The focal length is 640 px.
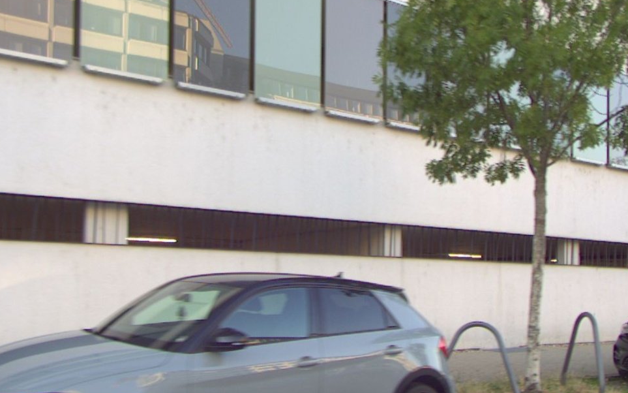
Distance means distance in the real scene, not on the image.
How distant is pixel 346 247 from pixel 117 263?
17.4 ft

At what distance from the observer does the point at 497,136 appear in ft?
26.2

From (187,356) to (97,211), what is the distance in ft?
18.6

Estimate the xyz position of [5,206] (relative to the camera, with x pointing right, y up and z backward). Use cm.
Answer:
(-518, -15, -1044)

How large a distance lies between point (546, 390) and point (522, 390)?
291 mm

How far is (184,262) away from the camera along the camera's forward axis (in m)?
9.50

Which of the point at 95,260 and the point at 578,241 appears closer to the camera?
the point at 95,260

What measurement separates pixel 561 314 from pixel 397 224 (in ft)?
16.3

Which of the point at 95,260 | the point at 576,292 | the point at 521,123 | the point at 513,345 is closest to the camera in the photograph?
the point at 521,123

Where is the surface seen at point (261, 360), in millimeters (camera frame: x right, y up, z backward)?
(-354, -1053, -4195)

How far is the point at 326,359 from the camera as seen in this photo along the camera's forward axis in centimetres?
455

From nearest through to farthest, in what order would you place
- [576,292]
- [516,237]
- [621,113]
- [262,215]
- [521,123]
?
[521,123]
[621,113]
[262,215]
[576,292]
[516,237]

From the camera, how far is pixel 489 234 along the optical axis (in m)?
15.6

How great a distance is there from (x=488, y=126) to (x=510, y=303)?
5.88 m

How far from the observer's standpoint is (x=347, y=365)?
4.69 metres

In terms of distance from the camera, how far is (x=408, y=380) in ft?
16.7

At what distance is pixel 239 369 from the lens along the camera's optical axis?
4019 millimetres

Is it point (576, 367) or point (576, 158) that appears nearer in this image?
point (576, 367)

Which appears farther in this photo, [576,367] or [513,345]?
[513,345]

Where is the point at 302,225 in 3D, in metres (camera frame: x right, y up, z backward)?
(-0.25, -0.62, -13.89)

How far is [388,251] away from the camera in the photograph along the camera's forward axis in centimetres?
1189

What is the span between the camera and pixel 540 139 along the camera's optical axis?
286 inches

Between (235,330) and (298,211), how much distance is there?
6.91m
